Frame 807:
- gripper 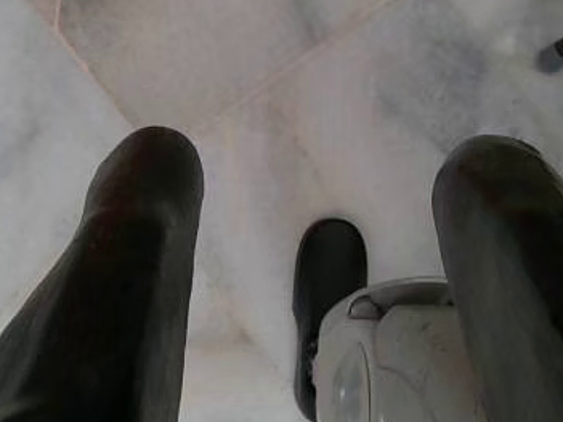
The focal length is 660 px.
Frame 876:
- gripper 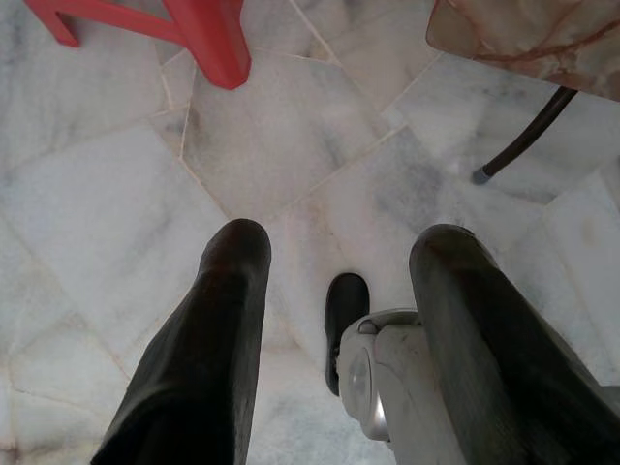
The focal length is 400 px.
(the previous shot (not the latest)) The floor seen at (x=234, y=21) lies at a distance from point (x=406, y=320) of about 0.465 meters.
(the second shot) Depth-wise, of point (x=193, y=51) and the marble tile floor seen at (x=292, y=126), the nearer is point (x=193, y=51).
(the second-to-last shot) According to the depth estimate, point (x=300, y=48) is 0.659 meters from the camera.
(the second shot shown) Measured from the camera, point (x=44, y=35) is 0.684 meters away.
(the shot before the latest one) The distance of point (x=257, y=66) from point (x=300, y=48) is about 0.048 meters.
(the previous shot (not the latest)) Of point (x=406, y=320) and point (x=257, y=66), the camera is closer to point (x=406, y=320).
